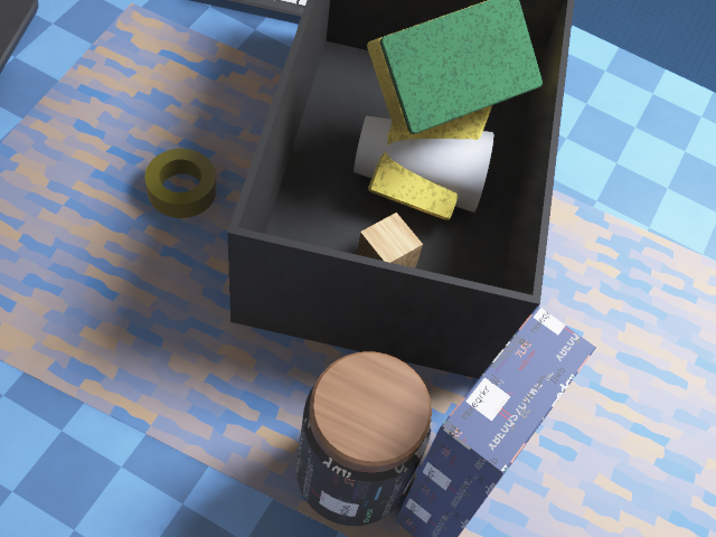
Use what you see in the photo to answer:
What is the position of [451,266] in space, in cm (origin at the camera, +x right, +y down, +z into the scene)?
(7.3, -0.1, 71.7)

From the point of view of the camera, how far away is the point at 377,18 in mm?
793

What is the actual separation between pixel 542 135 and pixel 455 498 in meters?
0.30

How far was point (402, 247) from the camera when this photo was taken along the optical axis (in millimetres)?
681

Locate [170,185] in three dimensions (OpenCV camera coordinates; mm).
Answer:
(-149, -66, 734)

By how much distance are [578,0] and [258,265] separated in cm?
154.2

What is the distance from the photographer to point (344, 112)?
0.79 metres

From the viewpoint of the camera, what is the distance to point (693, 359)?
27.53 inches

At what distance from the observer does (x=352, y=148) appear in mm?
768

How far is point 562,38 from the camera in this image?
2.298 feet

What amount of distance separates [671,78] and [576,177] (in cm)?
16.4

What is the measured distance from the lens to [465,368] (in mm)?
663

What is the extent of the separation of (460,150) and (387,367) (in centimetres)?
22.6

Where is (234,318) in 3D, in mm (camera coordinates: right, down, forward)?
(-90, 36, 670)

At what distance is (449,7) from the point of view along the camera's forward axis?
76.6cm

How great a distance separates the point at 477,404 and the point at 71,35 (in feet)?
1.74

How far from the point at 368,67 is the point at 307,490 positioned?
1.297ft

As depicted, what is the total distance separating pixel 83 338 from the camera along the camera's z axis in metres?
0.66
